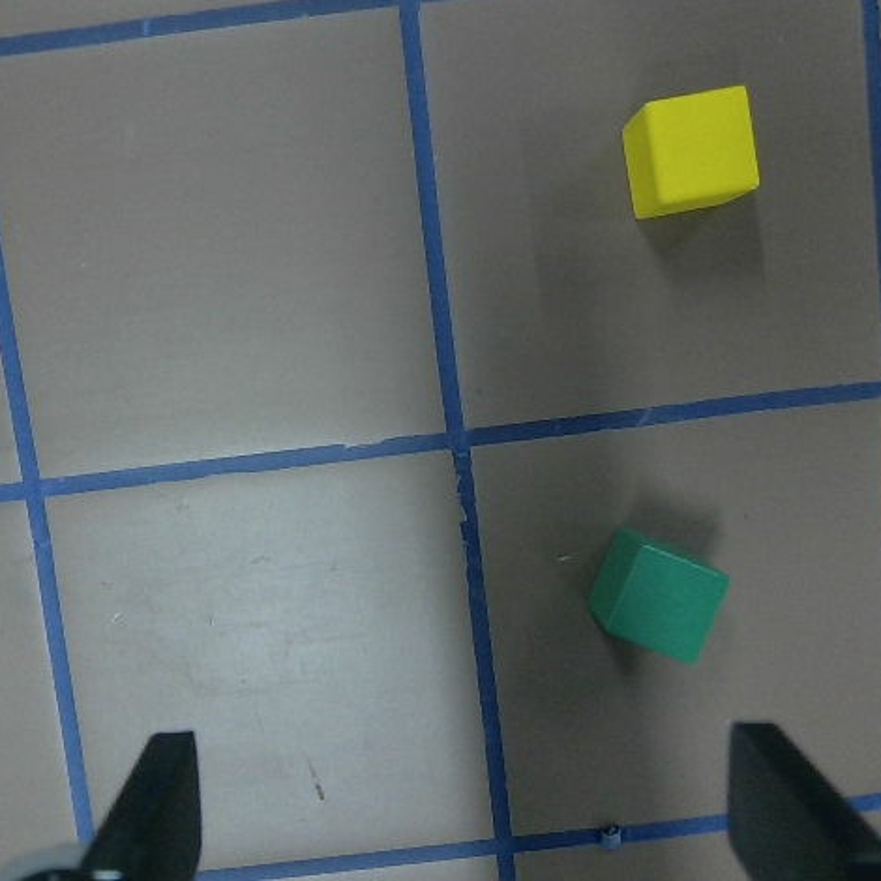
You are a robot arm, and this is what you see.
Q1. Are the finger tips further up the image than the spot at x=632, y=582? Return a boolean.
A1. false

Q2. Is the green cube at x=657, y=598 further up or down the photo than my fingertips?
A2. up

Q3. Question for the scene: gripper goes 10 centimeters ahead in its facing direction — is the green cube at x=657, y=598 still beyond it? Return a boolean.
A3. true

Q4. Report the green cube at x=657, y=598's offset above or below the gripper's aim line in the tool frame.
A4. 6 centimeters down

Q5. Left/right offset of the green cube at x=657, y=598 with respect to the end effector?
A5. 13 centimeters right

